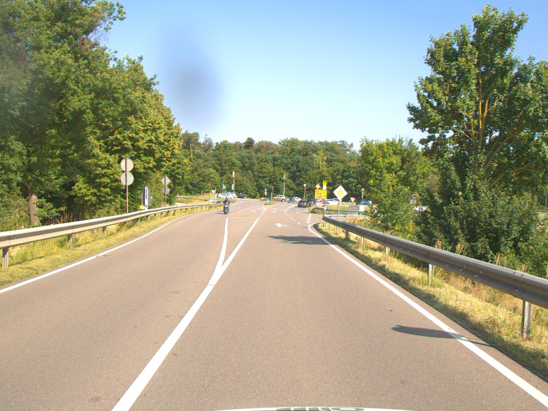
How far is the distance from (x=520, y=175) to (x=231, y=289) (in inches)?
388

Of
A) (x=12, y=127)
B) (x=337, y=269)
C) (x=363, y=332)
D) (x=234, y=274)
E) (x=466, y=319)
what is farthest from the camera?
(x=12, y=127)

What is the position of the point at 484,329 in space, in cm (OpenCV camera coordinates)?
(262, 148, 683)

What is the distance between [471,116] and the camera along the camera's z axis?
16481 millimetres

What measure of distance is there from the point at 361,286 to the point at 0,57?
571 inches

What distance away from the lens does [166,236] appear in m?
22.9

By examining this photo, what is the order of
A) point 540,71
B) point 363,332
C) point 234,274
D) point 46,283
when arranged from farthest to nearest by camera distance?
point 540,71
point 234,274
point 46,283
point 363,332

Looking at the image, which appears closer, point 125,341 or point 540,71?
point 125,341

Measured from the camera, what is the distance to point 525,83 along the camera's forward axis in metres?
16.3

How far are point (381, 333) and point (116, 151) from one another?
118 feet

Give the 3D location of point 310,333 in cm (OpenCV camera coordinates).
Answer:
(43, 144, 651)

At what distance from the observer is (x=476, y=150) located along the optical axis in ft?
53.9

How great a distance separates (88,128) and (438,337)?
1970 cm

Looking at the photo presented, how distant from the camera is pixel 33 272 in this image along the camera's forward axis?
11.3 metres

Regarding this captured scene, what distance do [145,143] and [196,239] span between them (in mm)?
20000

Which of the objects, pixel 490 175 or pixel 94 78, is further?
pixel 94 78

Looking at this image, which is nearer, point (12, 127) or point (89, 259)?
point (89, 259)

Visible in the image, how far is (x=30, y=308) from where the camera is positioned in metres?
7.85

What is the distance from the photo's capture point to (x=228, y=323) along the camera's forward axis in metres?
7.03

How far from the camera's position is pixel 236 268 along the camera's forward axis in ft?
41.7

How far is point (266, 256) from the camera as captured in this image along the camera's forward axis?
613 inches

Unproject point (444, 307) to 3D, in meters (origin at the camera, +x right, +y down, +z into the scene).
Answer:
(2.55, 1.46, 8.21)

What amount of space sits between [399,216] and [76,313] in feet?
104
